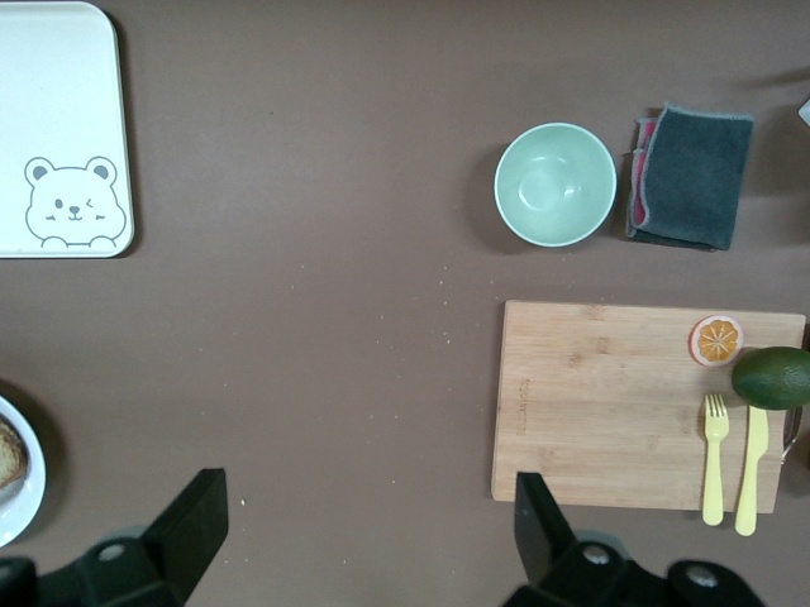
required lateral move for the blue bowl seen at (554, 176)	Right
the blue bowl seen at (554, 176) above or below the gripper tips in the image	Above
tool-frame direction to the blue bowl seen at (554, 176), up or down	Up
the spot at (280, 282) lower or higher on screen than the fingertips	Higher
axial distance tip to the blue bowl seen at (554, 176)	0.374 meters
